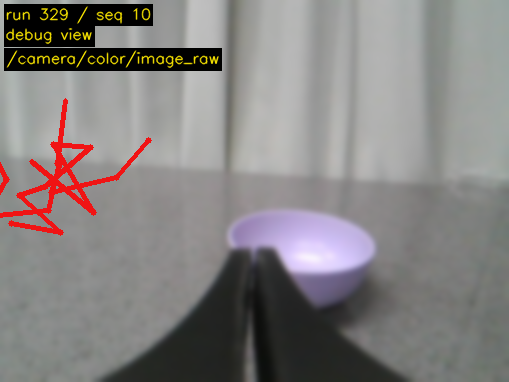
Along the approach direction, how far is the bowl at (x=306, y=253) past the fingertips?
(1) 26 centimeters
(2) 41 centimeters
1
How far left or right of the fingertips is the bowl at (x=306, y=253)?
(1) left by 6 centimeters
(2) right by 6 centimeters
2
